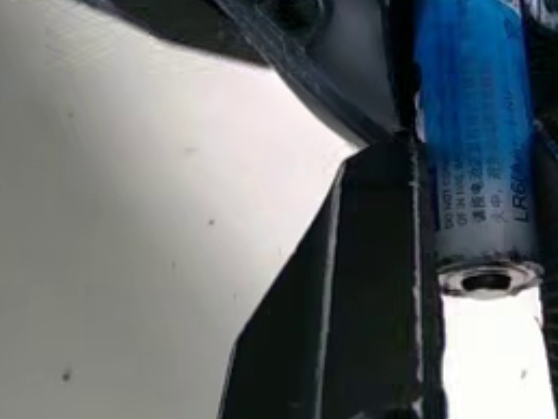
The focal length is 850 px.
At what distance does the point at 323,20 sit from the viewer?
100 millimetres

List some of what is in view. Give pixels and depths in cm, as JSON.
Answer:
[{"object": "blue battery", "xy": [474, 96], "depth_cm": 9.3}]

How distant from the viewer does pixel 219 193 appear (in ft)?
0.449

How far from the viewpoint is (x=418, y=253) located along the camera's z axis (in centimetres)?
7.2

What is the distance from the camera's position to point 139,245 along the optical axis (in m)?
0.140

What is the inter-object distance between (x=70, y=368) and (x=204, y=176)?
0.038m

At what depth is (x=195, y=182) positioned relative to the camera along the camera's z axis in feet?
0.451

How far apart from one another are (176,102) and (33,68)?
2.4 centimetres

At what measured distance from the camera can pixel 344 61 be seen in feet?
0.330

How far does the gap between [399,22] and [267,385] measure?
53 mm

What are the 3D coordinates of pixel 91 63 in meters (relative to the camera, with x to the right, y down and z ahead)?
(-0.030, -0.024, 0.139)

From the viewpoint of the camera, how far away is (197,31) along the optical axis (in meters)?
0.113

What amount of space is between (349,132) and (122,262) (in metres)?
0.049

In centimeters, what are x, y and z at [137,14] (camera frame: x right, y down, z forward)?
(-1.7, -2.4, 10.4)

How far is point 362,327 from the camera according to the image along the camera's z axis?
0.214 feet
